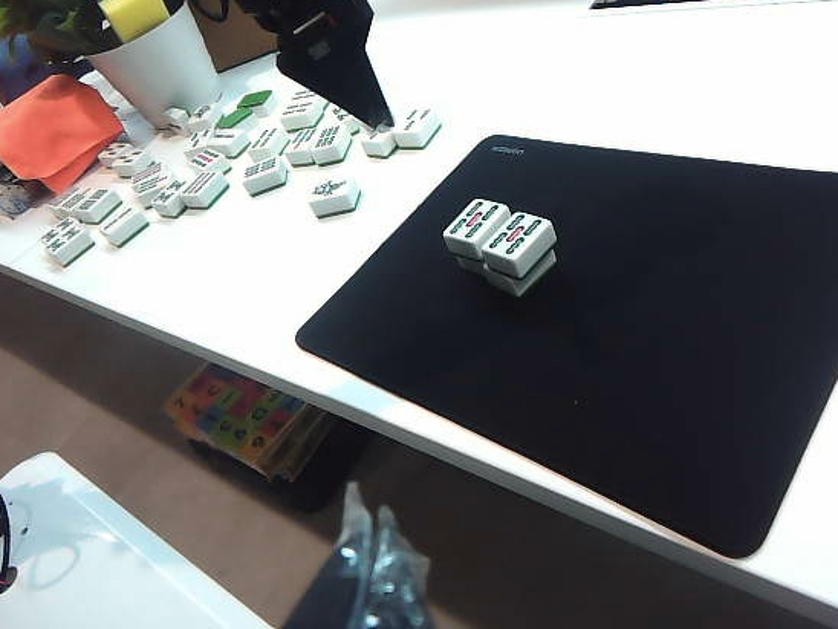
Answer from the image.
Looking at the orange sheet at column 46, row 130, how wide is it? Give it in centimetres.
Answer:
15.8cm
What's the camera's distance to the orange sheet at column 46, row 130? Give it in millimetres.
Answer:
928mm
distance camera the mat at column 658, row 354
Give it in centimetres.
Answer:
42.6cm
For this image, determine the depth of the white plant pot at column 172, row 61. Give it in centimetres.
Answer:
92.0cm
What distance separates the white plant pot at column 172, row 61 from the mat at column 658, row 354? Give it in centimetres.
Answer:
76.2cm
